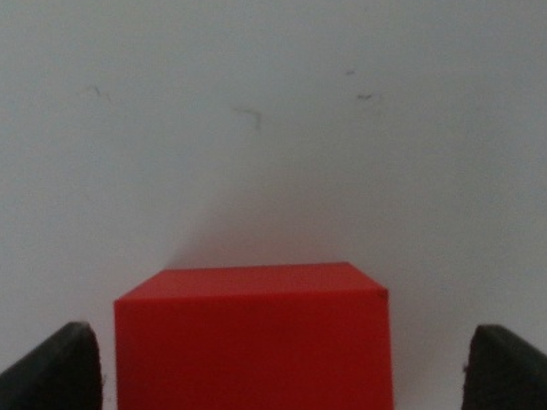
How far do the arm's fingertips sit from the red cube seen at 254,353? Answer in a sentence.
The gap from the gripper tips to the red cube seen at 254,353 is around 9 mm.
